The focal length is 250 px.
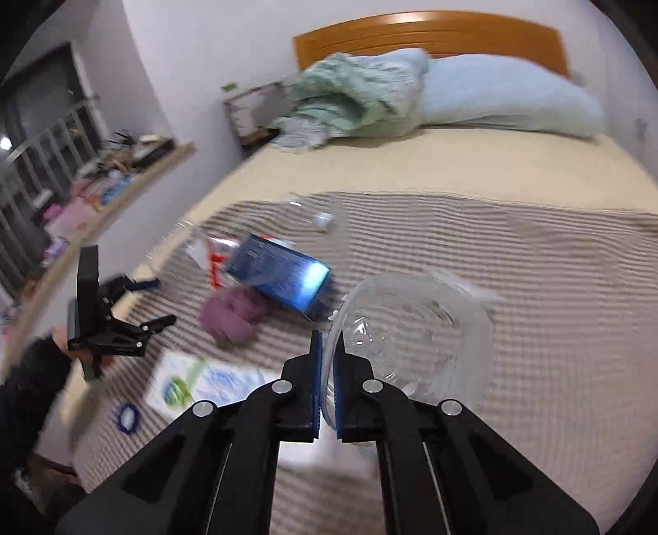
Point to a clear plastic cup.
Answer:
(415, 333)

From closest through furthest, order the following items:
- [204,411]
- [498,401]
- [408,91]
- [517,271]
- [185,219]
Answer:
1. [204,411]
2. [498,401]
3. [517,271]
4. [408,91]
5. [185,219]

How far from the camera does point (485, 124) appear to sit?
66.7 cm

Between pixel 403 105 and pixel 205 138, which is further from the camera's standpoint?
pixel 205 138

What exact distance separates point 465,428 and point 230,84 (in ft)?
6.068

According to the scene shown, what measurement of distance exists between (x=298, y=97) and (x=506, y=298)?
35.41 inches

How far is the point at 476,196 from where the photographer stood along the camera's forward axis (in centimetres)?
42.3

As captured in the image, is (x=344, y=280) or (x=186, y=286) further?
(x=186, y=286)

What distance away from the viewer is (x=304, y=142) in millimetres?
820

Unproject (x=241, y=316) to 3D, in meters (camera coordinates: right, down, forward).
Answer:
(-0.109, 0.055, 0.306)

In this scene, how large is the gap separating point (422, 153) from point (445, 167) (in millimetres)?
114

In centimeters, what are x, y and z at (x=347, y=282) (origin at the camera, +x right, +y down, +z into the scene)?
(2.7, 1.3, 34.8)

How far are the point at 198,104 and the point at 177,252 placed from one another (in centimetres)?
139.3

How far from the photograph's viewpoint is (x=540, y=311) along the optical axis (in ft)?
0.760

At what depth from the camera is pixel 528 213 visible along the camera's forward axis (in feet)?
1.136

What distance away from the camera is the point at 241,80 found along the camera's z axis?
130.1cm

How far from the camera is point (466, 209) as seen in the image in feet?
1.306

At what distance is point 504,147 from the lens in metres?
0.549
